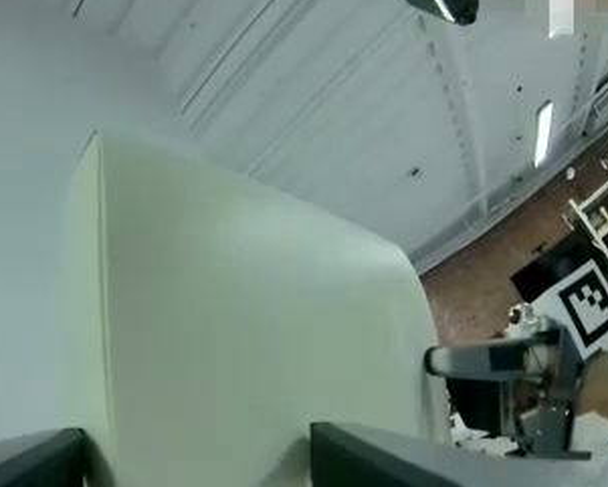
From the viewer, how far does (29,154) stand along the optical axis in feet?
1.156

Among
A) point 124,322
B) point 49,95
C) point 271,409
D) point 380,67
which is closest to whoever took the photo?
point 124,322

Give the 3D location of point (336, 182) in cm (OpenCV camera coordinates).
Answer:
(30.7, -55.7, 292.3)

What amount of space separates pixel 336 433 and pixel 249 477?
3.7 centimetres

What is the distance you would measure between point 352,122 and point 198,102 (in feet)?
4.072

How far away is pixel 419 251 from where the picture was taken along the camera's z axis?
536.1 cm

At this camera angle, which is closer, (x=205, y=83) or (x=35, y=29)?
(x=35, y=29)

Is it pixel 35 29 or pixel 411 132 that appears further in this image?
pixel 411 132

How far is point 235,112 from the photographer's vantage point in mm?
1780

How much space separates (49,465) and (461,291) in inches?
232.25

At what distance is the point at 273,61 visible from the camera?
1.652m

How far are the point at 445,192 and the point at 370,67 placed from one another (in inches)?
101.32

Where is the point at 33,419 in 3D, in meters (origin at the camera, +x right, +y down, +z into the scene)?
(-0.237, 0.165, 0.176)

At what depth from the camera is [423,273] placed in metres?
5.462

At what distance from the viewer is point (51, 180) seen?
1.196ft

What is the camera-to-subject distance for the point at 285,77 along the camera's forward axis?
1.774 m

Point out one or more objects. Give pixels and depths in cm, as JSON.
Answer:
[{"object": "panel", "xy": [223, 356], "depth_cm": 10.2}]

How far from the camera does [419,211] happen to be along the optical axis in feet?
13.900
